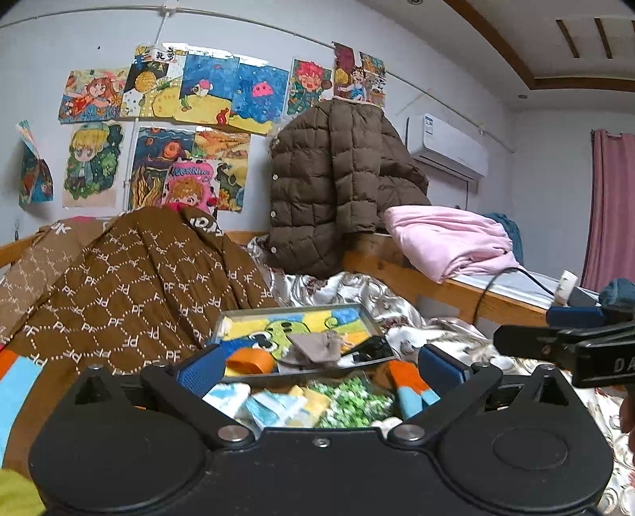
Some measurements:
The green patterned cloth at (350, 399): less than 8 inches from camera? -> no
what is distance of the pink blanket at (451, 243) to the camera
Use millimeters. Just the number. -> 716
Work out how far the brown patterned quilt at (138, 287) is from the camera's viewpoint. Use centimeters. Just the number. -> 63.6
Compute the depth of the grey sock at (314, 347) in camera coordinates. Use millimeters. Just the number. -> 532
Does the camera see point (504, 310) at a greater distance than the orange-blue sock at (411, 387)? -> yes
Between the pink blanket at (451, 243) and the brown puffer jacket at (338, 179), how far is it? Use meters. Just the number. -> 0.428
